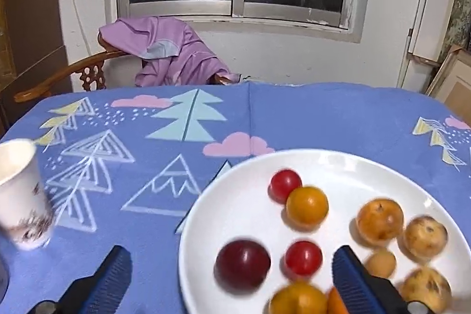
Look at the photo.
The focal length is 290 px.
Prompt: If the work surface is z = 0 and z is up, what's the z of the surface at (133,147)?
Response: 0.0 cm

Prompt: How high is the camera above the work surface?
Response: 20.8 cm

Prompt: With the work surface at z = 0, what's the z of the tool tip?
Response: 9.6 cm

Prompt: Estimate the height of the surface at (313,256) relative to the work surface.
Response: 3.3 cm

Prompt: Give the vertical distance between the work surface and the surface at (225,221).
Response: 1.5 cm

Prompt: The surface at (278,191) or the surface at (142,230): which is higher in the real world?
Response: the surface at (278,191)

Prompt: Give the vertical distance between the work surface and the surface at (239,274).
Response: 3.7 cm

